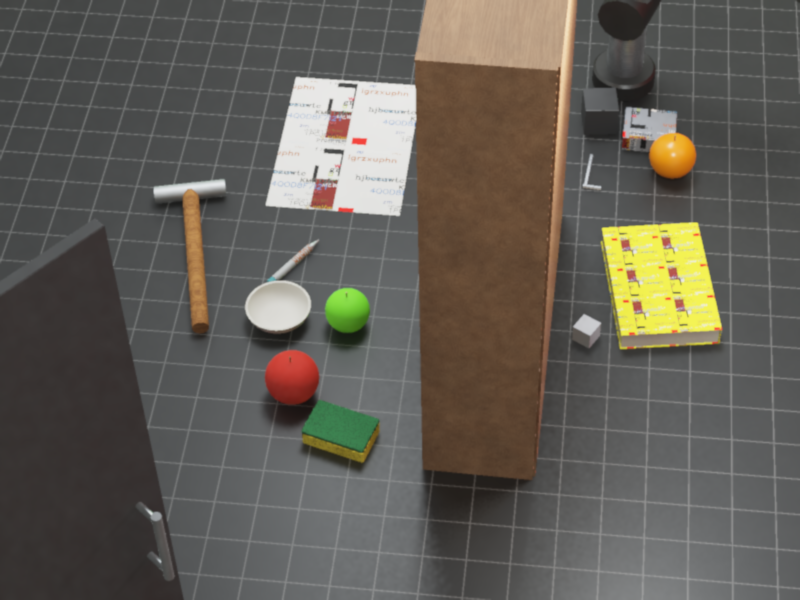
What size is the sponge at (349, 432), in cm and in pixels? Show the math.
Real span ≈ 9.8 cm
Edge pixels: (308, 419), (373, 441)
Span in pixels = √((373 − 308)² + (441 − 419)²) = 69 px
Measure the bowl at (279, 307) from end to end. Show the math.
Real span ≈ 9.2 cm
Edge pixels: (246, 307), (309, 307)
Span in pixels = 309 − 246 = 63 px
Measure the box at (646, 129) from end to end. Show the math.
Real span ≈ 7.9 cm
Edge pixels: (624, 128), (674, 132)
Span in pixels = √((674 − 624)² + (132 − 128)²) = 50 px
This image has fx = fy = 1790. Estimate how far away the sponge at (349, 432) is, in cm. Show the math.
Distance from the camera = focal length × real span ÷ span in pixels = 1790 × 9.8 ÷ 69 = 254.2 cm
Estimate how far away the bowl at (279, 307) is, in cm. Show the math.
Distance from the camera = focal length × real span ÷ span in pixels = 1790 × 9.2 ÷ 63 = 261.4 cm
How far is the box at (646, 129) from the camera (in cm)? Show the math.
Distance from the camera = focal length × real span ÷ span in pixels = 1790 × 7.9 ÷ 50 = 282.8 cm
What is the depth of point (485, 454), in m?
2.41
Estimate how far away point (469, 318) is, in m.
2.20
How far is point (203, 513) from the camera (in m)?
2.41
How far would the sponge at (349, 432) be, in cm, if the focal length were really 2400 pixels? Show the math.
Distance from the camera = focal length × real span ÷ span in pixels = 2400 × 9.8 ÷ 69 = 340.9 cm
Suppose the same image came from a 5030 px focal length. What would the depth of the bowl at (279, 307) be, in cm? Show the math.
Distance from the camera = focal length × real span ÷ span in pixels = 5030 × 9.2 ÷ 63 = 734.5 cm
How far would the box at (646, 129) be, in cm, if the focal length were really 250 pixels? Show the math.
Distance from the camera = focal length × real span ÷ span in pixels = 250 × 7.9 ÷ 50 = 39.5 cm
